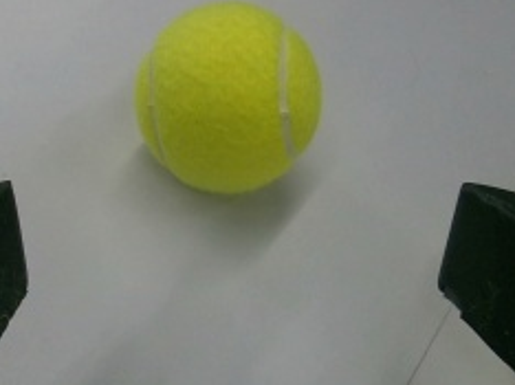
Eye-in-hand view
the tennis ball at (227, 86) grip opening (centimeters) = 6.0
